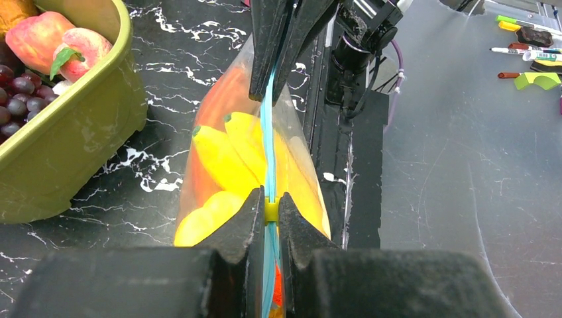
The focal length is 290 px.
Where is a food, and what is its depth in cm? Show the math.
Pixel: (83, 40)
Edge pixels: (59, 69), (96, 32)
Apparent span = √((96 − 59)² + (69 − 32)²) = 52 px
True span ≈ 6.2 cm
Depth = focal length × true span ÷ apparent span = 290 × 6.2 ÷ 52 = 34.6 cm
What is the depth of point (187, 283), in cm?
3.5
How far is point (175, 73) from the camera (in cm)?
46.7
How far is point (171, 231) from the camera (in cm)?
37.7
